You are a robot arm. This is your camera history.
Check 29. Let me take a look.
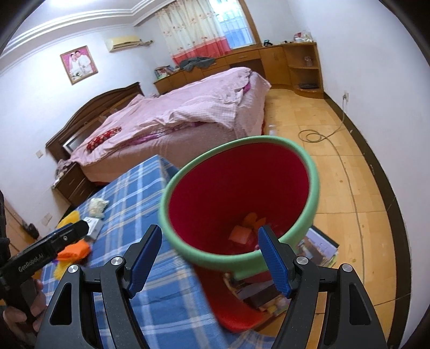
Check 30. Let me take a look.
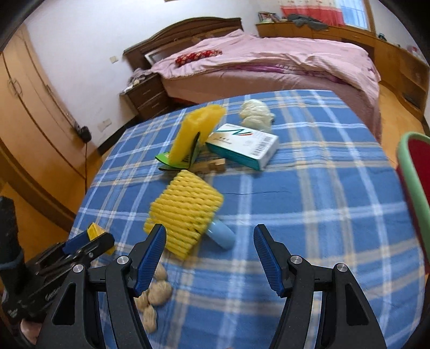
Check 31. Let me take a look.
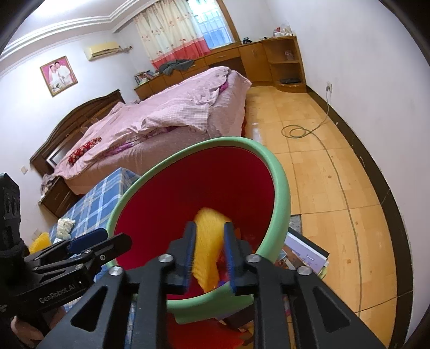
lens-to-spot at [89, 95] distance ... 194.6 centimeters
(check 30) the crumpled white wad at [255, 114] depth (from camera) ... 21.1 centimeters
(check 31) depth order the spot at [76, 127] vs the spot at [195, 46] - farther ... The spot at [195, 46]
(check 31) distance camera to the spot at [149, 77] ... 286.5 centimeters
